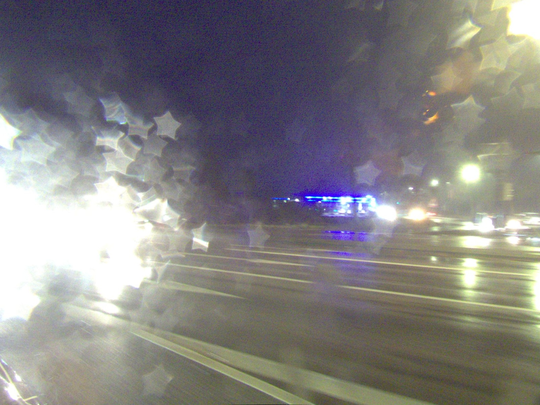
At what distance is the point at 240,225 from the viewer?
1290 inches

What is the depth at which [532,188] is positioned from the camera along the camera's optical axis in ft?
205

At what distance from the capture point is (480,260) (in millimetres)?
10744

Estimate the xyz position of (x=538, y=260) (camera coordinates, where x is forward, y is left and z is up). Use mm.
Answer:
(10086, -8035, -1679)

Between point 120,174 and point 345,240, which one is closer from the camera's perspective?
point 345,240

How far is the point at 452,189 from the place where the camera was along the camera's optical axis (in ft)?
77.3

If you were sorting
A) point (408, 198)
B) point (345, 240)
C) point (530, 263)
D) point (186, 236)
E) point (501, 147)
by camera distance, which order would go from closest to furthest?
point (530, 263)
point (345, 240)
point (186, 236)
point (501, 147)
point (408, 198)

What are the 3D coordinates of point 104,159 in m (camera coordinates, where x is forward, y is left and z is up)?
(23.12, 11.38, 2.84)

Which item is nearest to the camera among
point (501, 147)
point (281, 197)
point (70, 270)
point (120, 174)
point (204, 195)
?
point (70, 270)

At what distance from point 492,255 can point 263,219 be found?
24200 millimetres

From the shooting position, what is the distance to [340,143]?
117 ft

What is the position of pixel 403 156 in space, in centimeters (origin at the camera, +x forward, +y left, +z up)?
(3951, -1564, 521)

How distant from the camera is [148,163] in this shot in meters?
53.6

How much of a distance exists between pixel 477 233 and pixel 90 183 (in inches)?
2197

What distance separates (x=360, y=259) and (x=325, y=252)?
1.89m

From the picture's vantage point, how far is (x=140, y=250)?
11.2 metres

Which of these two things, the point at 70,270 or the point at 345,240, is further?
the point at 345,240

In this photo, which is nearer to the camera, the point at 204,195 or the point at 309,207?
the point at 309,207

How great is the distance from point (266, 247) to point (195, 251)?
2938 mm

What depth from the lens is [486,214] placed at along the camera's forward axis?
87.0ft

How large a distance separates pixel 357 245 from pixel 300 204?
2298cm

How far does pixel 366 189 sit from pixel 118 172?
147 ft

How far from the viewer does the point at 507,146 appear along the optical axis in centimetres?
2273
